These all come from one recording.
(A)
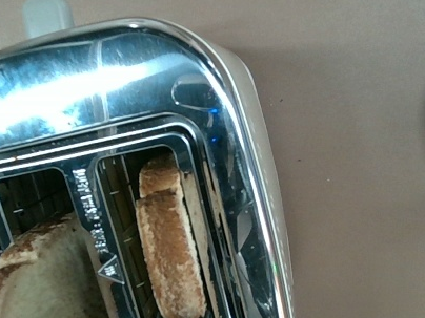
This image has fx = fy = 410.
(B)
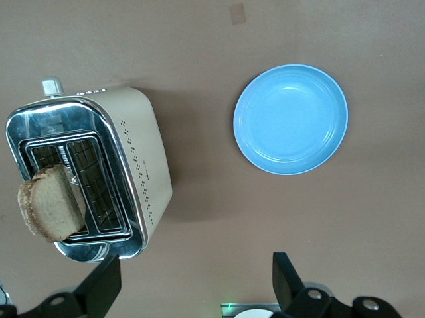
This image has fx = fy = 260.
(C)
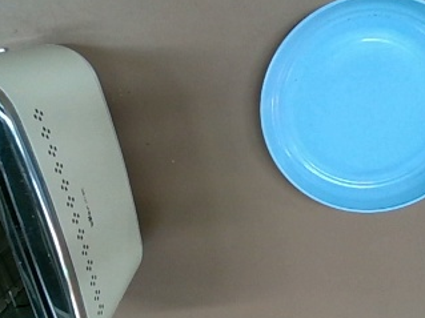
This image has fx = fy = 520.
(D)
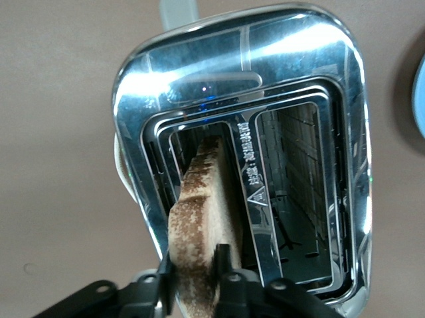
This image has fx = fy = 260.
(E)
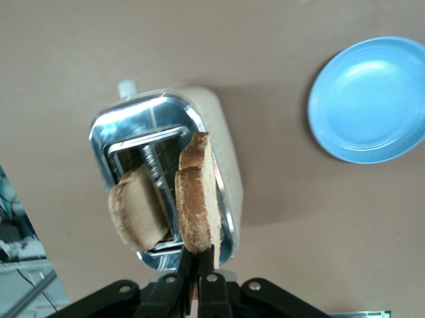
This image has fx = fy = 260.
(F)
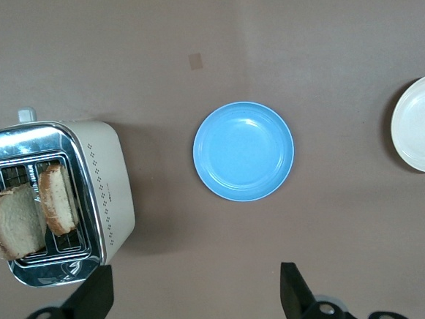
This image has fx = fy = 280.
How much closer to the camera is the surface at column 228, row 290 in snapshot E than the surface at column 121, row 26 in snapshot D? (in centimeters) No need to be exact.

18 cm

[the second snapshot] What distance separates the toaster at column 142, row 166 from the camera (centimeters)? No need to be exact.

approx. 39 cm

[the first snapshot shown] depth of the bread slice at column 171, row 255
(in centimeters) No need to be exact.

approx. 15 cm

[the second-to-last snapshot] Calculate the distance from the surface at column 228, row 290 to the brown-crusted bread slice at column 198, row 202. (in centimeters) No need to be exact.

approx. 5 cm

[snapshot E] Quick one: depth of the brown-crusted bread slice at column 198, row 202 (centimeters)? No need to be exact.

approx. 15 cm

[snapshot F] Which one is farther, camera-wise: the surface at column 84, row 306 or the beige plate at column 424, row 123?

the beige plate at column 424, row 123

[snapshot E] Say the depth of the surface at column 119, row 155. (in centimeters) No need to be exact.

approx. 32 cm

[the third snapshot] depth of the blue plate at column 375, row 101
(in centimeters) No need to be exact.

approx. 47 cm

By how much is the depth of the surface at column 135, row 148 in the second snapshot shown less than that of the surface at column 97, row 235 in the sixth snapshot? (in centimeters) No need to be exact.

6 cm

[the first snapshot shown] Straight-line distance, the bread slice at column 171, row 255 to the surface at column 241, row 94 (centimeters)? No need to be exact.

approx. 8 cm

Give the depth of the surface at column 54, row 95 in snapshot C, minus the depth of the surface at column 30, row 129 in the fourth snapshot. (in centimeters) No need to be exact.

6 cm

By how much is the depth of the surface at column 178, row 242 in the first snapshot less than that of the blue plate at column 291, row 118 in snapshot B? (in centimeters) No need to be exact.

32 cm

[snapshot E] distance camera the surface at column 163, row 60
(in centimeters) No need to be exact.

approx. 45 cm

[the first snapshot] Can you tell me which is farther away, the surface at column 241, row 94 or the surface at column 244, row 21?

the surface at column 244, row 21

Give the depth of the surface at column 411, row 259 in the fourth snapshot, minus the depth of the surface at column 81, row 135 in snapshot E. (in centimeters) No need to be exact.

-11 cm

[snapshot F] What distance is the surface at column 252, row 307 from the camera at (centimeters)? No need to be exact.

approx. 63 cm

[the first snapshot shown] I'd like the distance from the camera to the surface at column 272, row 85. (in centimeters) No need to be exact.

approx. 34 cm

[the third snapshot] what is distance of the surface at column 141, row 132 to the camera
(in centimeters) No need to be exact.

approx. 51 cm

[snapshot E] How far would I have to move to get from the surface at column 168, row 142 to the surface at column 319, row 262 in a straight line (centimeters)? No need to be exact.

approx. 42 cm

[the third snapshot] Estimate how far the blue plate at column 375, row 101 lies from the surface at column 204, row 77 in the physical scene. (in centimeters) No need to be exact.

approx. 16 cm

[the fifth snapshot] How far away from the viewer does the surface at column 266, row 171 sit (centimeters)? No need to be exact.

approx. 49 cm

